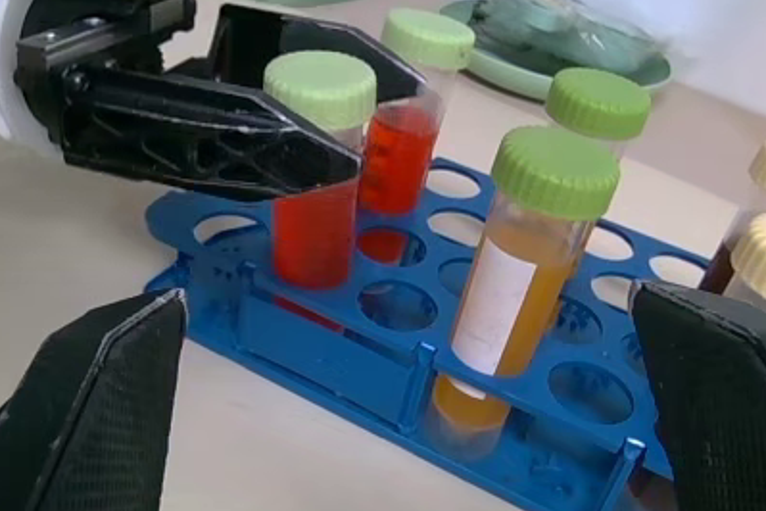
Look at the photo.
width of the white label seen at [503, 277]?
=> 1.6 centimetres.
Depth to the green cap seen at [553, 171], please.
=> 19.4 centimetres.
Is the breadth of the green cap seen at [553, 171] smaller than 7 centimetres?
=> Yes.
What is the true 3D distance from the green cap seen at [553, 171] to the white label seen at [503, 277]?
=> 3.4 centimetres.
